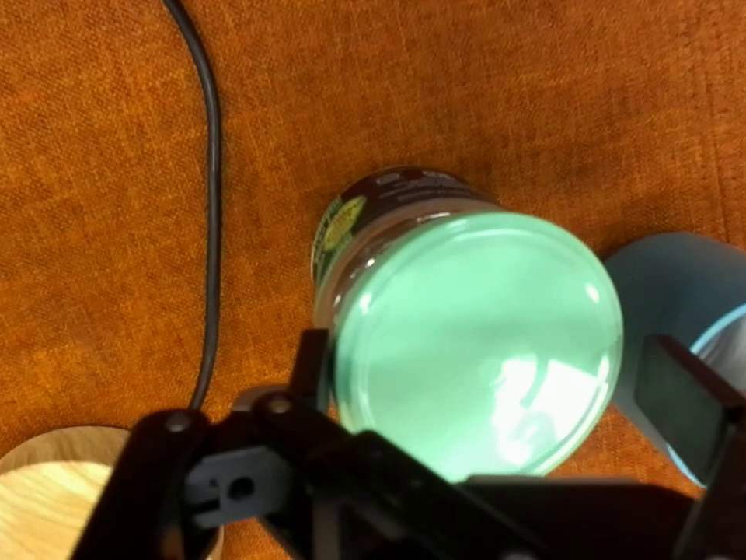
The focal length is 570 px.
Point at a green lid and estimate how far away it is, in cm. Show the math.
Position in the image: (478, 348)
Opposite edges: (360, 281), (606, 405)
Size in pixels = √((606 − 360)² + (405 − 281)²) = 275 px
Physical size ≈ 7.6 cm
Distance = focal length × physical size / size in pixels = 570 × 7.6 / 275 = 15.8 cm
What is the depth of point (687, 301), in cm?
21.1
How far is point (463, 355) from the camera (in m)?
0.149
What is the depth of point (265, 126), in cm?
24.4
